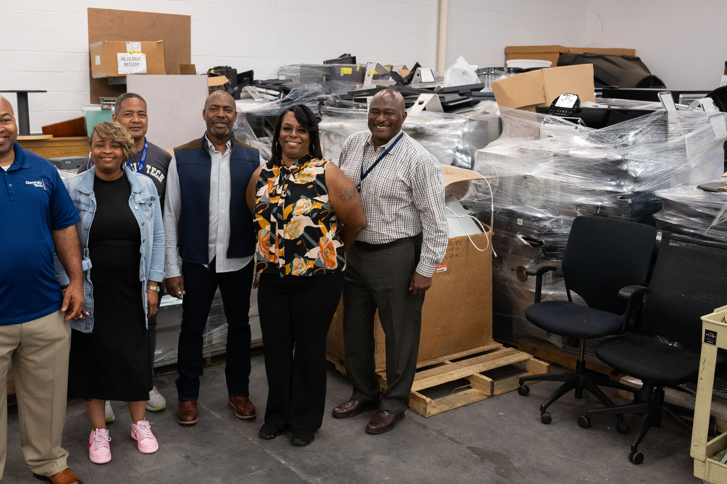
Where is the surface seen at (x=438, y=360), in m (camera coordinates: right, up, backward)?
(0.37, -0.59, -3.61)

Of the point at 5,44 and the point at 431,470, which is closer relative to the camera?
the point at 431,470

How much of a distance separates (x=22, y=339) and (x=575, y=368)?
259 centimetres

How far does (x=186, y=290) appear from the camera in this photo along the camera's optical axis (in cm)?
292

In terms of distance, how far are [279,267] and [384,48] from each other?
16.8 ft

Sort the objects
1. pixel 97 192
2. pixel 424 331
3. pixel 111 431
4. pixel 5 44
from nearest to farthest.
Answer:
1. pixel 97 192
2. pixel 111 431
3. pixel 424 331
4. pixel 5 44

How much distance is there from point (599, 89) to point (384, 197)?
429 cm

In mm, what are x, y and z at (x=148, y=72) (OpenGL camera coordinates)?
(-1547, 1219, -4993)

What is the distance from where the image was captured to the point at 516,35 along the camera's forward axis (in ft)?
27.8

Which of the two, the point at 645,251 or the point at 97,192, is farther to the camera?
the point at 645,251

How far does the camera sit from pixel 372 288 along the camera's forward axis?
2969mm

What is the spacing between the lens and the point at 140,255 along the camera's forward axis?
256 cm

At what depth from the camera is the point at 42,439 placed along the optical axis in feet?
8.03

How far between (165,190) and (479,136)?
2.26 meters

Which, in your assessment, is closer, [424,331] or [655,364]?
[655,364]

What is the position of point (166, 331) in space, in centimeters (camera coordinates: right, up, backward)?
(-99, -45, -353)

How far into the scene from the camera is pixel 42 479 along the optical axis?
255 centimetres

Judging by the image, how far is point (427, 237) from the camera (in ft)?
9.35

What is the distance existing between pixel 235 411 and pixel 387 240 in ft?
3.39

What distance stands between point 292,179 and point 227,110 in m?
0.43

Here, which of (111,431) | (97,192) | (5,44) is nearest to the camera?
(97,192)

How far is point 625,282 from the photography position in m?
3.31

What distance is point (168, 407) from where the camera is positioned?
3193 mm
